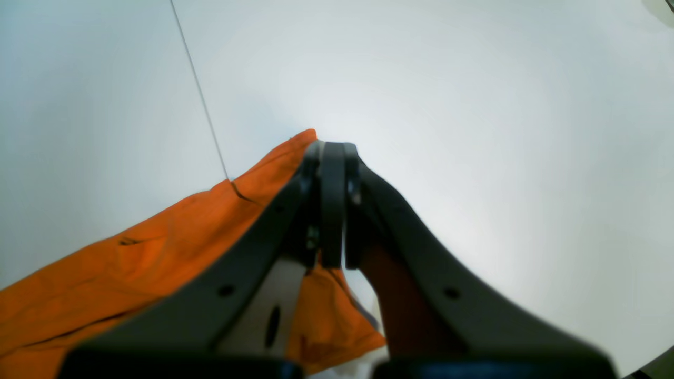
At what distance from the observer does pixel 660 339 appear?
183 millimetres

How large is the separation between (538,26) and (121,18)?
0.370m

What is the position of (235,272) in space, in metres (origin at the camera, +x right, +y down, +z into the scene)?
(-0.022, 0.018, 0.062)

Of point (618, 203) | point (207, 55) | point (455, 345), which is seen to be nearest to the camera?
point (455, 345)

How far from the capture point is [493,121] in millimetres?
213

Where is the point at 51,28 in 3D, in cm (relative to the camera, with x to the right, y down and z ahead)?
(-29.8, -16.8, 29.3)

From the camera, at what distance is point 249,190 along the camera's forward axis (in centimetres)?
22.1

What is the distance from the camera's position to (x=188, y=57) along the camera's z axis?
0.262m

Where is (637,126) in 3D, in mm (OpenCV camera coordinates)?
(209, -44, 197)

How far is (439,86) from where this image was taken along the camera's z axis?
0.222 m

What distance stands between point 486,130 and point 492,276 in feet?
0.344

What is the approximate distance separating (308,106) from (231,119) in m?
0.069

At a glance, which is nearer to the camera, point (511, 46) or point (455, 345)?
point (455, 345)

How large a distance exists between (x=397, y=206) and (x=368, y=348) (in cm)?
15.3

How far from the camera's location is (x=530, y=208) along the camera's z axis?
0.667 feet

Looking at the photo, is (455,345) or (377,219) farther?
(377,219)

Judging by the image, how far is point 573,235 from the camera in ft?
0.647

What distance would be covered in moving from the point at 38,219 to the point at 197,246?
189mm

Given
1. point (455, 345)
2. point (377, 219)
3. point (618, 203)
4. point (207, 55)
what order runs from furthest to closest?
point (207, 55) > point (618, 203) > point (377, 219) > point (455, 345)

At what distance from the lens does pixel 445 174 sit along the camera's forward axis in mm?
214

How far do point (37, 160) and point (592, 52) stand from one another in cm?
49.1

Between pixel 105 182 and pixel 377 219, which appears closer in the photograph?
pixel 377 219

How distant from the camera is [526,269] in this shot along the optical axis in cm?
20.0
